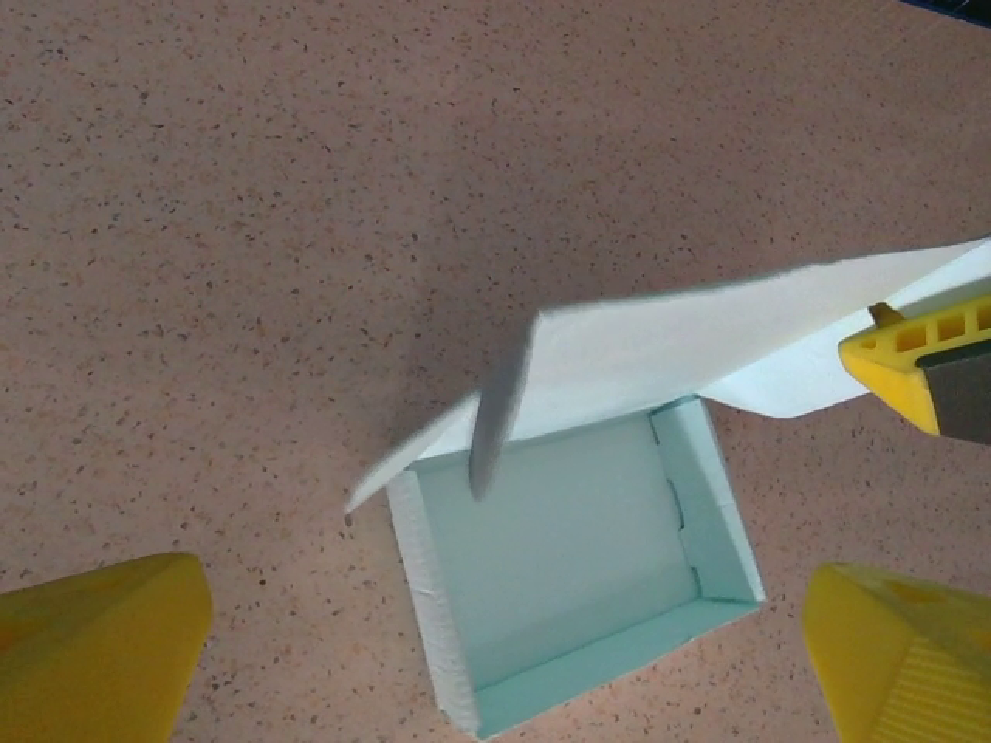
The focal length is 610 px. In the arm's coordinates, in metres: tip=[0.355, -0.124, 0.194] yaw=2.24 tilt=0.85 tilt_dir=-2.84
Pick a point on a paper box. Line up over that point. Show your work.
Paper box: pixel (604, 553)
Where the gripper would land: (343, 569)
Offset right in the image ≈ 0.126 m
Offset up in the image ≈ 0.009 m
Image right, in the arm's axes = (cos(yaw), sin(yaw)) = (cos(2.24), sin(2.24)) = (-0.620, 0.784)
Image up, in the arm's axes = (-sin(yaw), cos(yaw)) = (-0.784, -0.620)
Move = offset right × image right + offset up × image up = 0.126 × (-0.620, 0.784) + 0.009 × (-0.784, -0.620) = (-0.085, 0.093) m
Target = tip + move = (0.355, -0.124) + (-0.085, 0.093) = (0.270, -0.031) m
Length of the move = √((-0.085)² + 0.093²) = 0.126 m
Lined up already (within 0.02 m)? 0.126 ≥ 0.02, so no
